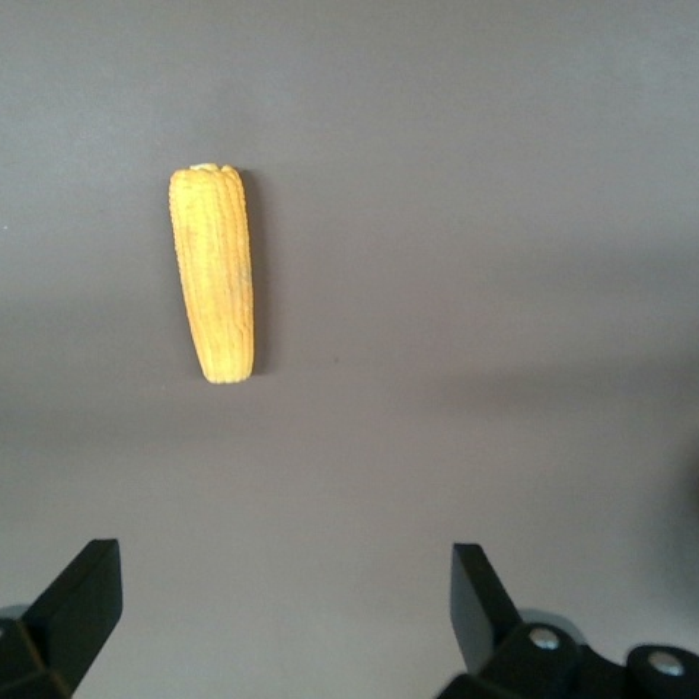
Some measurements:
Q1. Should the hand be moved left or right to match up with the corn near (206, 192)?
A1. Should be left.

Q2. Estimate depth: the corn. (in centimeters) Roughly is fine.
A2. I'd say 37 cm.

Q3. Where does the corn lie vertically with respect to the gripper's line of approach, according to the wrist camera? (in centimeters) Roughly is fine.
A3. Approximately 14 cm up.

